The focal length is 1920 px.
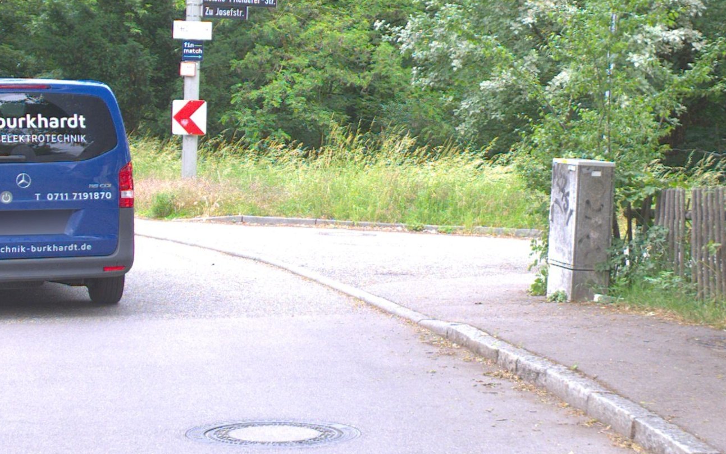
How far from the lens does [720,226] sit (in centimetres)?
1429

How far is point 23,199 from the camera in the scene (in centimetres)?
1430

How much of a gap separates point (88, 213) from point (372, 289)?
3032 millimetres

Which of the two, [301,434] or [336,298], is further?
[336,298]

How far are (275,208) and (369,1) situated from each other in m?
12.8

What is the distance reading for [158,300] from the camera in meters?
15.4

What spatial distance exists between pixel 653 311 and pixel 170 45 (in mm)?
25426

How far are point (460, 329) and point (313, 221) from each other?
12747 mm

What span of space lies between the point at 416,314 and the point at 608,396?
503 centimetres

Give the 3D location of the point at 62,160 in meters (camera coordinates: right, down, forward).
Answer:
(-2.26, -0.49, 14.41)

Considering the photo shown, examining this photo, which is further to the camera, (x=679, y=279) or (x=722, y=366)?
(x=679, y=279)

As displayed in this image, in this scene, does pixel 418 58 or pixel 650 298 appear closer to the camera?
pixel 650 298

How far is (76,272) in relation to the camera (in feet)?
47.4

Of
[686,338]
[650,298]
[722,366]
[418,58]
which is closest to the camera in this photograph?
[722,366]

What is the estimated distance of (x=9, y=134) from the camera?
47.0 feet

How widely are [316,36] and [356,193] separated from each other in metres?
10.6

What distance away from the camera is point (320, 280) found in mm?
17864

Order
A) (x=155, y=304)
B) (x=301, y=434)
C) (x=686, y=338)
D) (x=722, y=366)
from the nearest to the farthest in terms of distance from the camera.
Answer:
(x=301, y=434) < (x=722, y=366) < (x=686, y=338) < (x=155, y=304)

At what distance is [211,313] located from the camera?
598 inches

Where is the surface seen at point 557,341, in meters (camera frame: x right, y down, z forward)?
(1.21, 0.71, 11.96)

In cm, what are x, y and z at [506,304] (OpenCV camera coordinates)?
(111, 59, 1492)

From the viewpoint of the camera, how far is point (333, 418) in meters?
9.81

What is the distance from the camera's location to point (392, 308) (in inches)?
608
